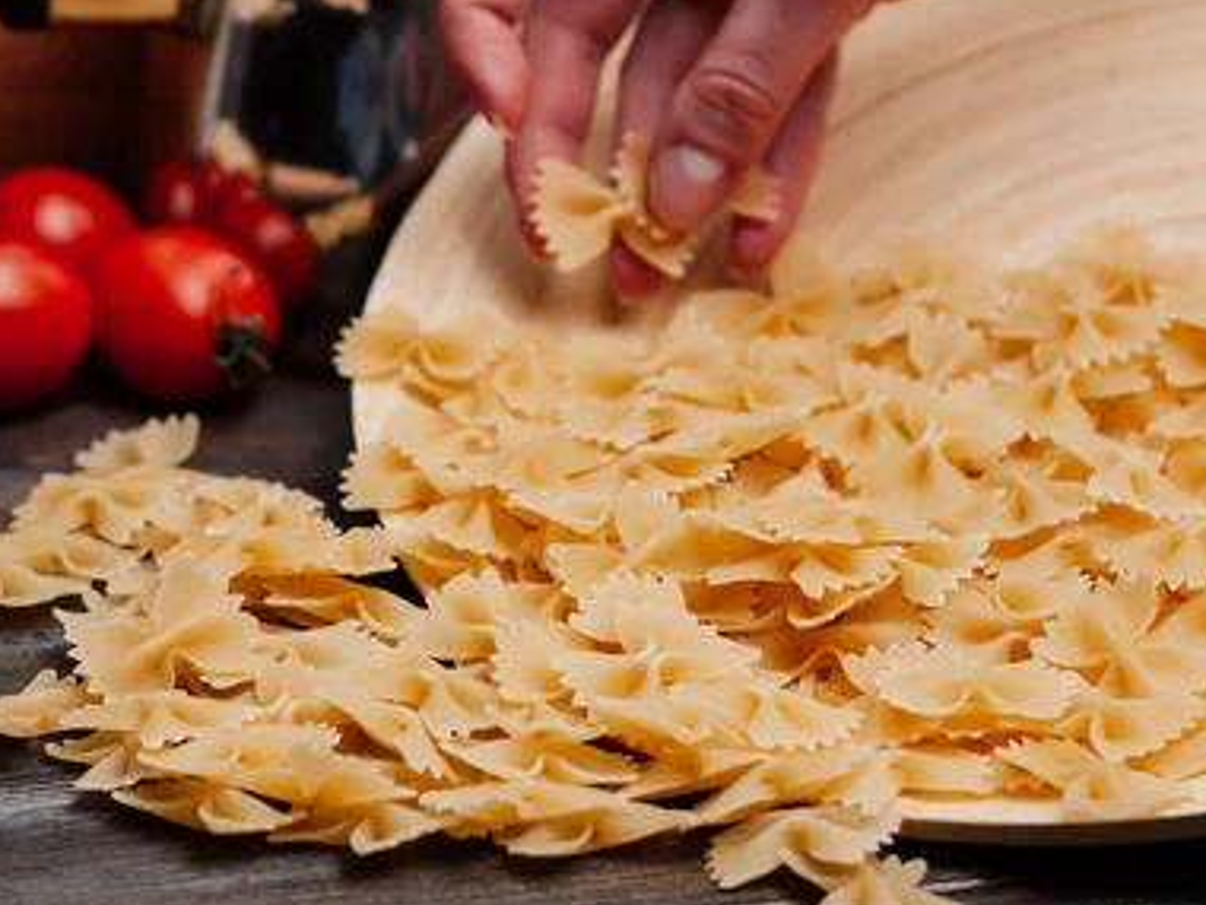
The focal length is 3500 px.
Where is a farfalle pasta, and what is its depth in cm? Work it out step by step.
Position in the image: (626, 211)
Opposite edges: (534, 214), (775, 211)
Size in pixels = sqrt((775 - 534)^2 + (214 - 211)^2) = 241 px
Real size ≈ 4.2 cm
Depth = focal length * real size / size in pixels = 3500 * 4.2 / 241 = 61.0 cm
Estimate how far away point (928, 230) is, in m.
0.625
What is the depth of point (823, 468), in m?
0.551
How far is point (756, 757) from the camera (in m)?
0.489
